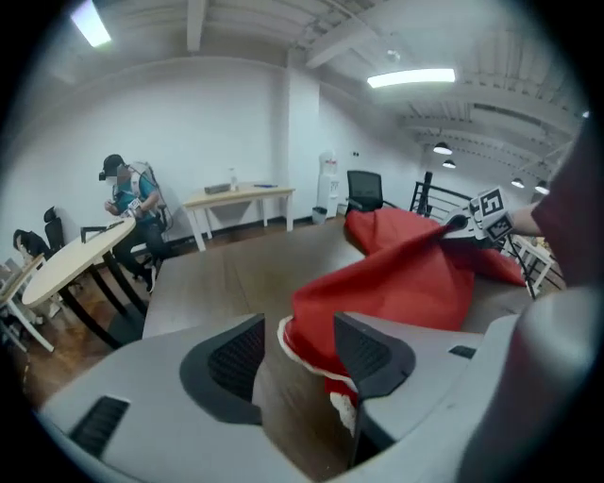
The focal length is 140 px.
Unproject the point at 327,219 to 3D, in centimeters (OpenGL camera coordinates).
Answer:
(55.9, 42.8, -291.4)

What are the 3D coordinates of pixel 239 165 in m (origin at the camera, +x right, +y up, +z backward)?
(-0.902, 1.089, -1.852)

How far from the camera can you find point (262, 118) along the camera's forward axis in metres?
1.687

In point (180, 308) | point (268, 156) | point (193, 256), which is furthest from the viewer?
point (268, 156)

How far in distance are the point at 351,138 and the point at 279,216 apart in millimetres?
2365

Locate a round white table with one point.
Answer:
(66,263)

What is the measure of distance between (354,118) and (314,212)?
7.760ft

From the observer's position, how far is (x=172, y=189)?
145.6cm

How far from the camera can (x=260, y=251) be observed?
1.202 feet

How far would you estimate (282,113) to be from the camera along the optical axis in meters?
1.755

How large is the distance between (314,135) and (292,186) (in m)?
0.948

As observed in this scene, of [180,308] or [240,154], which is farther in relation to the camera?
[240,154]

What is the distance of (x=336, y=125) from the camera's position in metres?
2.359

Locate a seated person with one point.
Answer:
[127, 193]

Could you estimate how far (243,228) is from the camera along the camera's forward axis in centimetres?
229.9

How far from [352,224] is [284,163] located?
6.651 feet

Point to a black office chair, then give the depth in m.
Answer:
(363, 188), 1.637 m

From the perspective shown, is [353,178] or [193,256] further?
[353,178]

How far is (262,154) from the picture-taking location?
195.7cm

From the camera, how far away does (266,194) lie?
1.277 metres

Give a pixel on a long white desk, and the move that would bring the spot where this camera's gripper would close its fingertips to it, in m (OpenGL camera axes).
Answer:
(241, 197), offset (-0.528, 0.422, -1.050)
